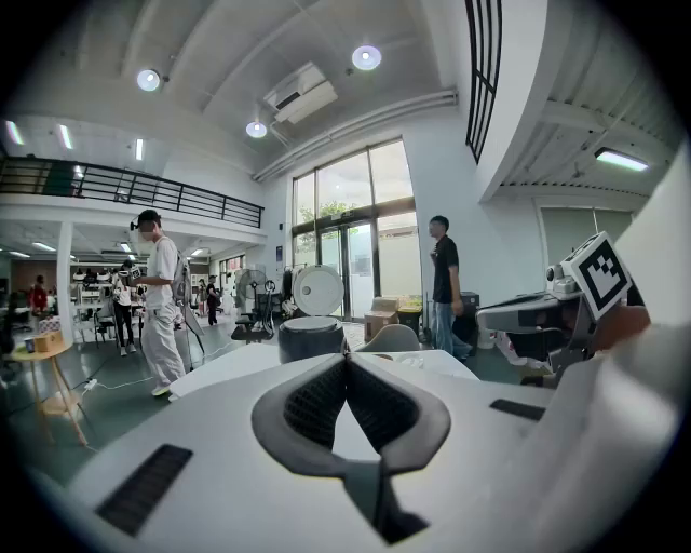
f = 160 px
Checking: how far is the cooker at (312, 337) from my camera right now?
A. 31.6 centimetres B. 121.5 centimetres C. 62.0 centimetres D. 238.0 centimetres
C
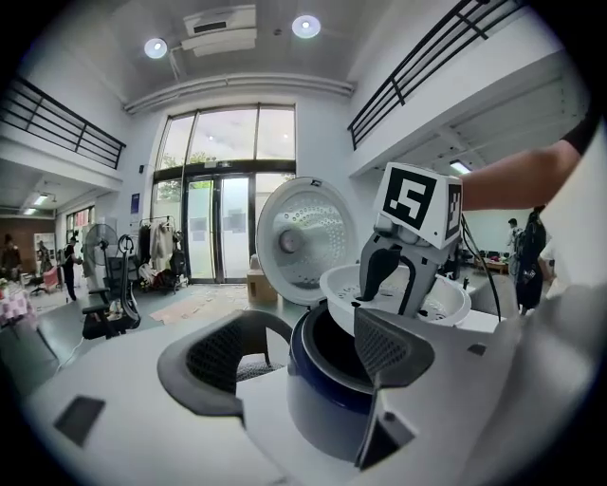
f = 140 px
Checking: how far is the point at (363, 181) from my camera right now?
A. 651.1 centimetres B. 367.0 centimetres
B
